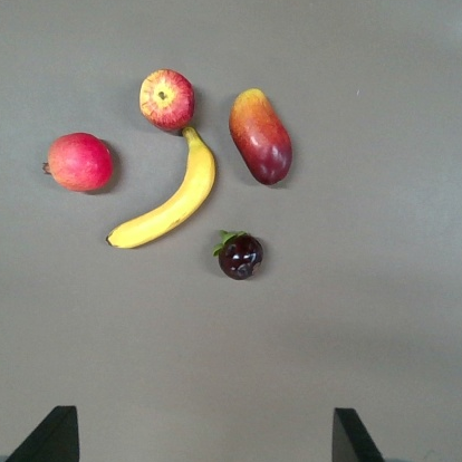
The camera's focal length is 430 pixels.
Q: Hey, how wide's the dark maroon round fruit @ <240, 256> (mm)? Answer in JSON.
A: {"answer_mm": 61}
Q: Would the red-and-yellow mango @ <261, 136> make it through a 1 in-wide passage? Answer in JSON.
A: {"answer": false}
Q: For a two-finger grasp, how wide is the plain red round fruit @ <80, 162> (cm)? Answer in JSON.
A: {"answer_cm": 8.2}
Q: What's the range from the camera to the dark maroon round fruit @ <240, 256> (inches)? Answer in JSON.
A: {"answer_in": 21.9}
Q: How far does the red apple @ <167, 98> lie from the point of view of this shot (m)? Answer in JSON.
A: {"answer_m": 0.524}
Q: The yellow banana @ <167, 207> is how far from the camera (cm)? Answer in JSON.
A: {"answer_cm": 56.6}
